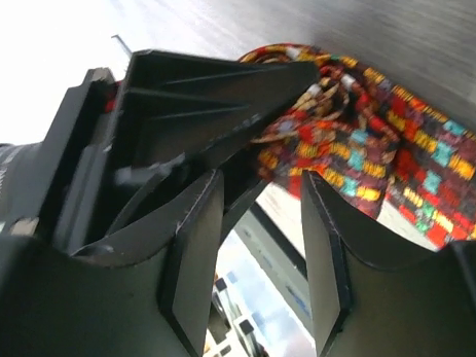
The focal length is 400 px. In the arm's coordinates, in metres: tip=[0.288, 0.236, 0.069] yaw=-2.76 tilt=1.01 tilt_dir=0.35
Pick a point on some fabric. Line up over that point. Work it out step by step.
Fabric: pixel (360, 131)
Spot straight below the gripper: (321, 142)
Offset right in the picture: about 0.007 m
Offset up in the picture: about 0.008 m
Picture right, in the arm's axes = (cos(yaw), sin(yaw)) = (cos(-2.76), sin(-2.76)) = (-0.928, -0.372)
Picture up, in the arm's axes = (-sin(yaw), cos(yaw)) = (0.372, -0.928)
Move = offset right * picture right + offset up * picture up = 0.007 * (-0.928, -0.372) + 0.008 * (0.372, -0.928) = (-0.004, -0.010) m
Goal = tip + move = (0.288, 0.236) + (-0.004, -0.010) = (0.284, 0.226) m
Length of the move = sqrt((-0.004)^2 + (-0.010)^2) = 0.011 m
Lined up to begin with (within 0.02 m)? 0.011 < 0.02, so yes
